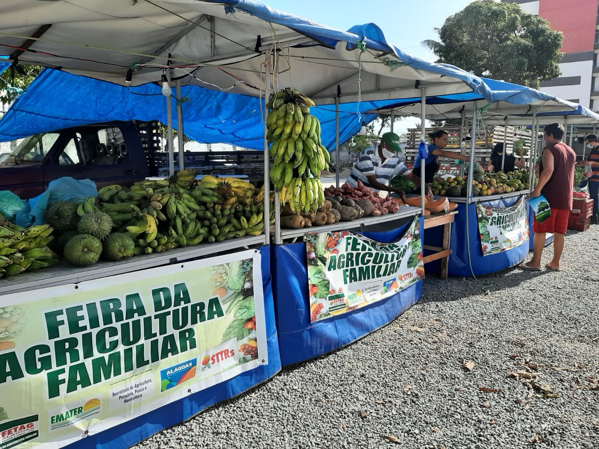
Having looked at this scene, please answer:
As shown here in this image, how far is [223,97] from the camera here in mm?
7418

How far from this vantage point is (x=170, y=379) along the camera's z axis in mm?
2885

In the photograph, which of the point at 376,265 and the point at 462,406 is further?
the point at 376,265

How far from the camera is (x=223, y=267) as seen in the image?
320cm

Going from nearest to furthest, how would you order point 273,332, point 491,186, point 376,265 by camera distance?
1. point 273,332
2. point 376,265
3. point 491,186

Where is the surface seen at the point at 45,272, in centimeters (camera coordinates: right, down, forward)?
(-157, 30, 252)

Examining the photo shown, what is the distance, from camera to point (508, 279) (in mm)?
6500

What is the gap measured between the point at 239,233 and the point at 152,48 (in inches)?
91.7

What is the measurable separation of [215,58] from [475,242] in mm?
4760

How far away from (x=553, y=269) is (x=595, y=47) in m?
46.6

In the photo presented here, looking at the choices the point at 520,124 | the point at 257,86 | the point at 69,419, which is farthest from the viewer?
the point at 520,124

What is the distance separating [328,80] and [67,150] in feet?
13.8

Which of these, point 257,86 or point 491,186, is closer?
point 257,86

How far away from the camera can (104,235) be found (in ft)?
9.12

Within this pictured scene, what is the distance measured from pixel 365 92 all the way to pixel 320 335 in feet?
11.9

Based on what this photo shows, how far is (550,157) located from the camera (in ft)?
22.2

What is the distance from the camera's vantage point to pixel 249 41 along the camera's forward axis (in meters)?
3.40

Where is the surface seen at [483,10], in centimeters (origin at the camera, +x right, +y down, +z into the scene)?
(1168, -1358, 2588)

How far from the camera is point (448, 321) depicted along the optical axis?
4.90 metres

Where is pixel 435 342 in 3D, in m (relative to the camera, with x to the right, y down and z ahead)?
(1.46, 1.26, 4.37)

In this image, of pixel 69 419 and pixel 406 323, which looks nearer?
pixel 69 419

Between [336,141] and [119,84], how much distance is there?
3636 mm

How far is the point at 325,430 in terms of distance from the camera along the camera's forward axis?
2977 mm
